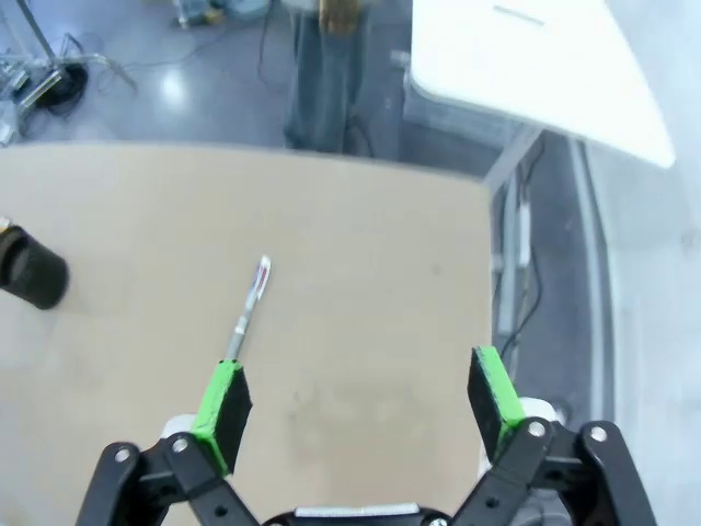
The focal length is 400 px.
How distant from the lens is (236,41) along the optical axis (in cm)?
180.2

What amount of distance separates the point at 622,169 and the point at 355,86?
1.150 metres

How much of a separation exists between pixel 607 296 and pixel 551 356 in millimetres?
395

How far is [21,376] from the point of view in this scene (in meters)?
0.388

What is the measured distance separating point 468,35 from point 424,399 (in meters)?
0.670

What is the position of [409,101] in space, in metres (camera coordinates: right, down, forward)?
(0.261, -0.764, 1.669)

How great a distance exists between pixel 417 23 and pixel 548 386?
1.184 meters

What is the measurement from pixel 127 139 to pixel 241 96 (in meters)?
0.568

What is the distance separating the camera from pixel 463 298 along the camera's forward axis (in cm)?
48.6

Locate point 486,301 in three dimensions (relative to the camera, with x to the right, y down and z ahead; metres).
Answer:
(0.174, 0.040, 0.488)

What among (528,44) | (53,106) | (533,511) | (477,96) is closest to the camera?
(477,96)

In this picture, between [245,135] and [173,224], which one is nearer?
[173,224]

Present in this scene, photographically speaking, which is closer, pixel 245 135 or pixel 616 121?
pixel 616 121

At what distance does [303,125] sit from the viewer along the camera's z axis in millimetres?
1274

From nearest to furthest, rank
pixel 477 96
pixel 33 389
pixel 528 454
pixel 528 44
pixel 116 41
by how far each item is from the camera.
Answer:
pixel 528 454 < pixel 33 389 < pixel 477 96 < pixel 528 44 < pixel 116 41

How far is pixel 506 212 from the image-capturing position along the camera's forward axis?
1.513 metres

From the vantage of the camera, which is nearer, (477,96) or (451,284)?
(451,284)

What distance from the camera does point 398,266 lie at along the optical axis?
19.30 inches

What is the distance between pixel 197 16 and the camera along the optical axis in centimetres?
180.4

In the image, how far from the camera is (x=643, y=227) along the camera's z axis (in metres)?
1.217

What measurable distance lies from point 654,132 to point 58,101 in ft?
8.353

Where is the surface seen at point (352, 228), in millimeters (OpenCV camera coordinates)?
(1, -54, 501)

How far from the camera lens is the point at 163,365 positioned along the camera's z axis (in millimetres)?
422
